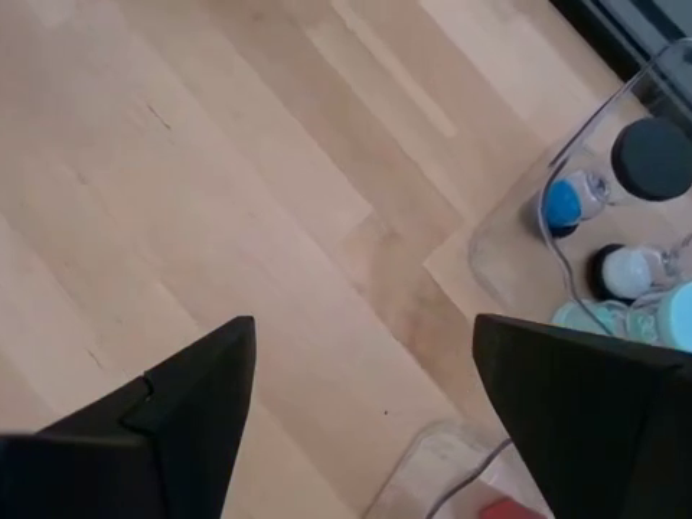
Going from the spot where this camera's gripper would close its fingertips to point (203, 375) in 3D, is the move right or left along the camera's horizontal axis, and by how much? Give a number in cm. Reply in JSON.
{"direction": "left", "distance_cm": 2.9}

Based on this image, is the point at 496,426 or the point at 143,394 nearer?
the point at 143,394

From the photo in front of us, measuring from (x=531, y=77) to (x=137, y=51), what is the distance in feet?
0.98

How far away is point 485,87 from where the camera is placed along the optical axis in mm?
367

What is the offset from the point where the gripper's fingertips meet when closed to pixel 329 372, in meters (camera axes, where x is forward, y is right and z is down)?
(0.193, -0.017, 0.055)

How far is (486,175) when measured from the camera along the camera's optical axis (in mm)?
353

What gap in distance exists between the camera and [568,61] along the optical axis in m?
0.39

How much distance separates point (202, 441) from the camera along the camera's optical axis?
7.3 cm

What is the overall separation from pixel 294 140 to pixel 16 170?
7.07 inches

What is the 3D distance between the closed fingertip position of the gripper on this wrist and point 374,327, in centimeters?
20.7

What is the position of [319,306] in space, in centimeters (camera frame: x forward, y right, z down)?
(31.0, -1.8, 3.1)

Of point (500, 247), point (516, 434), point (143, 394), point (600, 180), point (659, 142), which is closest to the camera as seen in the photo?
point (143, 394)

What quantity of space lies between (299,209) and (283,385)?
11.6 centimetres

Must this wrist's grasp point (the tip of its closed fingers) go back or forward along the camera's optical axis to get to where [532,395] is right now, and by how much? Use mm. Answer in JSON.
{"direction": "back", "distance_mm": 25}

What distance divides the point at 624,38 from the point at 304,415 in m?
0.38

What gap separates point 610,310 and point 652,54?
231mm

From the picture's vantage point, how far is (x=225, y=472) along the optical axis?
8.4 cm

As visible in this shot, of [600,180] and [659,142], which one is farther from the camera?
[600,180]

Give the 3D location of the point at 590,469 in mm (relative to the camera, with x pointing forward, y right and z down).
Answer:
(70, 36, 31)

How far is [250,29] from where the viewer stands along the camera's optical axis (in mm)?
336

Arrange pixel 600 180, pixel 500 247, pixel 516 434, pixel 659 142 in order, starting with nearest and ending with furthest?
1. pixel 516 434
2. pixel 659 142
3. pixel 600 180
4. pixel 500 247

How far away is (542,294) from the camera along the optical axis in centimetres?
34.4

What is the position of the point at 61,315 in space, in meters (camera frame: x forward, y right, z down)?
(0.277, -0.173, 0.034)

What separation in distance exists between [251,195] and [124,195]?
0.267ft

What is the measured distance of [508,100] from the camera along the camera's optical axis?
1.209 feet

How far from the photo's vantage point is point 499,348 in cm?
9.6
